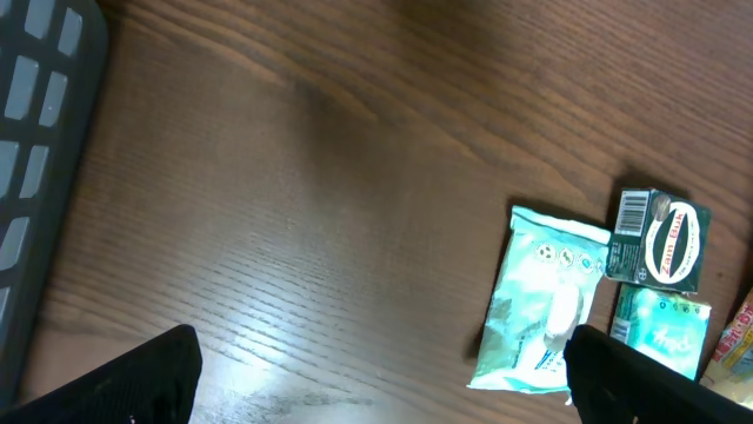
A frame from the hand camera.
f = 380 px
Question: For the quickest grab of the pale green packet at [555, 257], should the gripper parked at the left or right edge of the picture be used?
Answer: right

Question: Which way should I slide the picture under the crop box to centre the snack bag at [727, 376], left or right?
Answer: left

